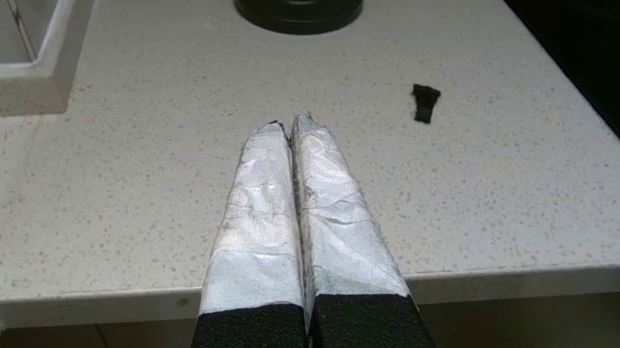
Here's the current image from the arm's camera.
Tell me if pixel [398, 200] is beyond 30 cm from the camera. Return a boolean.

true

